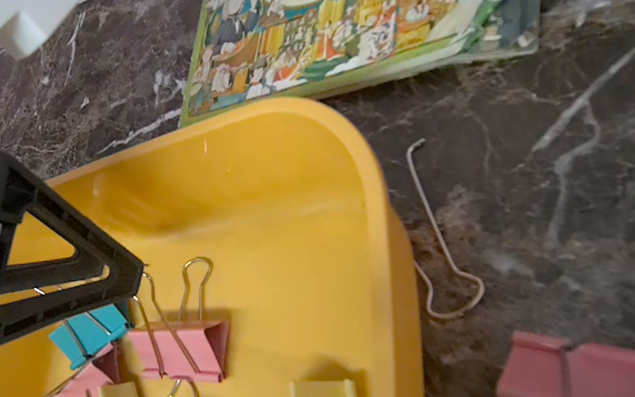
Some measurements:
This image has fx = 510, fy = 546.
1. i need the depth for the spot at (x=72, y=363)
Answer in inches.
10.9 inches from the camera.
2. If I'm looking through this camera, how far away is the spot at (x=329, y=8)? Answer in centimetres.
That's 27.6 centimetres.
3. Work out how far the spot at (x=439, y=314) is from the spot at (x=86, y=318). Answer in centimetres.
Roughly 18.7 centimetres.
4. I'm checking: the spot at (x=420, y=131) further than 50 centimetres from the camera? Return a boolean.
false
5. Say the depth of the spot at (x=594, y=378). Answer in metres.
Estimated at 0.172 metres.
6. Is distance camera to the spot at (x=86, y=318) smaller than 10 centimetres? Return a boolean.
false
